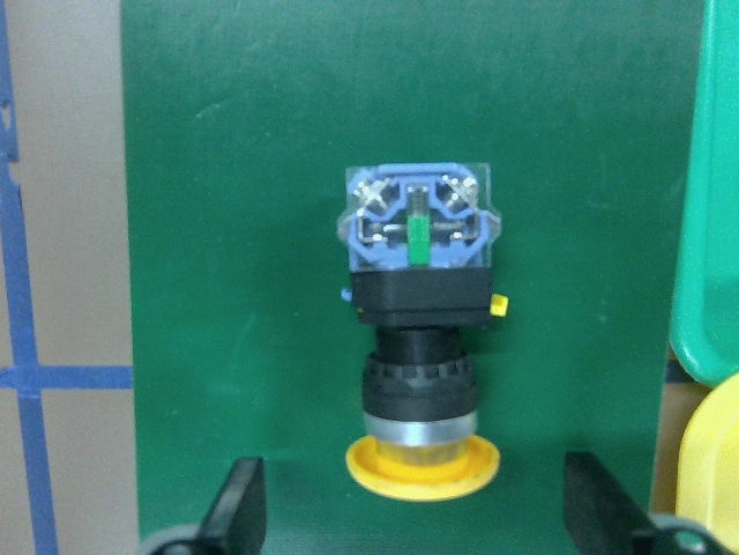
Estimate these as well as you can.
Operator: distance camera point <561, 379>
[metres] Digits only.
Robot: 0.150
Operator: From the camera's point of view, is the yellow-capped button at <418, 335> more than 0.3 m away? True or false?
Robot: False
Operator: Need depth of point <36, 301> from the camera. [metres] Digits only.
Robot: 0.218
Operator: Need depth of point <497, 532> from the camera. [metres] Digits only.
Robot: 0.156
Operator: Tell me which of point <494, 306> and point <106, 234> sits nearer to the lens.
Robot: point <494, 306>
